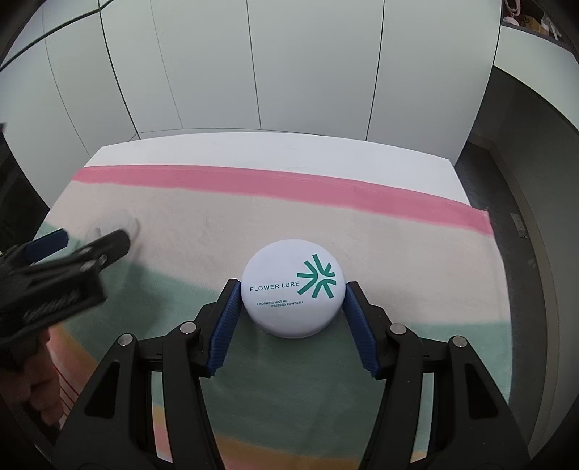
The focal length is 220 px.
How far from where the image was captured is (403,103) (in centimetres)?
65.4

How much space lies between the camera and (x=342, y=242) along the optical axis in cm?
12.8

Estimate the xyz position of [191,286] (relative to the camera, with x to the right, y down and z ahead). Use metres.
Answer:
(-0.056, 0.033, 0.114)

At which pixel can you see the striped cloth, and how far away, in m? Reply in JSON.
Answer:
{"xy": [398, 246], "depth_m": 0.124}

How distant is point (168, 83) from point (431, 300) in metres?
1.20

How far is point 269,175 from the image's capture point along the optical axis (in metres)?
0.16

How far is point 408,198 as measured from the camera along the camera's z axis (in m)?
0.15

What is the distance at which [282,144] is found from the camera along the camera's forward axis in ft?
0.62

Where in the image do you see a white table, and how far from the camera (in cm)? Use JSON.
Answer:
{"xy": [275, 148], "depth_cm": 18.5}

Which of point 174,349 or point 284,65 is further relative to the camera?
point 284,65

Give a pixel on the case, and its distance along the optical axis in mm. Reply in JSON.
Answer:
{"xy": [121, 222], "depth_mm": 142}

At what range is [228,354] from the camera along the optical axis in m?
0.10

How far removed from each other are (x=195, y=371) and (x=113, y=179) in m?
0.22

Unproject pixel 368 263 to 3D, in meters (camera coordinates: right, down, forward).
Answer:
(0.044, 0.020, 0.119)

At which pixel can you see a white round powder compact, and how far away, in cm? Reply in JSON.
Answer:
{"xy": [293, 289], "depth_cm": 10.4}

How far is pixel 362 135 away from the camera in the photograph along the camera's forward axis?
32.65 inches

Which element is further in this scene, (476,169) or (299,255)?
(476,169)

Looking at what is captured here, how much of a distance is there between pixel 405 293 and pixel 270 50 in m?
0.86

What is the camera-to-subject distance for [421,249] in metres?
0.12

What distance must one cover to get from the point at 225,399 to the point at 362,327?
73 mm
